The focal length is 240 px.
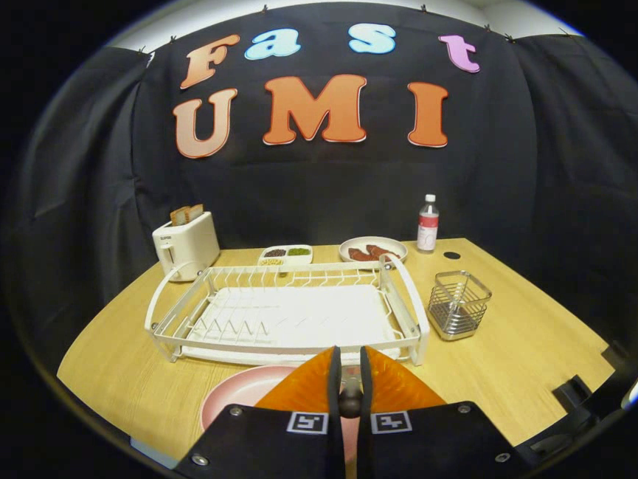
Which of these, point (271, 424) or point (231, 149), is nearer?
point (271, 424)

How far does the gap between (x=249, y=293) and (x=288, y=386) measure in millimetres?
444

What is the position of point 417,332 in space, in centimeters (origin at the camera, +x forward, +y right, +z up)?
(26.4, 12.2, -13.4)

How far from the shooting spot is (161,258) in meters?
0.524

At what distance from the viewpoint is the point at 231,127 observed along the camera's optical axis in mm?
716

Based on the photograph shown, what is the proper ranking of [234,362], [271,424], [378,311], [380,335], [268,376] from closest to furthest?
1. [271,424]
2. [268,376]
3. [234,362]
4. [380,335]
5. [378,311]

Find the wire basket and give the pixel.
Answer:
(458, 304)

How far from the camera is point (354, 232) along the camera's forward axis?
0.843 m

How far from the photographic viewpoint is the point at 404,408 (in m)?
0.067

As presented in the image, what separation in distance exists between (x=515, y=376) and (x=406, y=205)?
27.67 inches

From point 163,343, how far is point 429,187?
35.39 inches

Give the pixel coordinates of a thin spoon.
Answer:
(350, 401)

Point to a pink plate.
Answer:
(238,398)

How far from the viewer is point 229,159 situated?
76.6 centimetres

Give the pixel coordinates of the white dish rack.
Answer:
[411,310]

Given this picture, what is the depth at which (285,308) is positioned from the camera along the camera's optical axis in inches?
17.72

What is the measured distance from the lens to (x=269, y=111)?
2.262 feet

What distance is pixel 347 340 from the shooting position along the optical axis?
0.348m

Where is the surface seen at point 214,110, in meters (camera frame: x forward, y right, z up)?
(0.687, -0.391, 0.530)

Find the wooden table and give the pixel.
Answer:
(518, 343)

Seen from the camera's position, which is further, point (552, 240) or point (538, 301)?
point (552, 240)

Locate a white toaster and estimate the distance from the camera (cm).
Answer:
[186, 243], 53.0 cm

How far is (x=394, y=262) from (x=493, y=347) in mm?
241
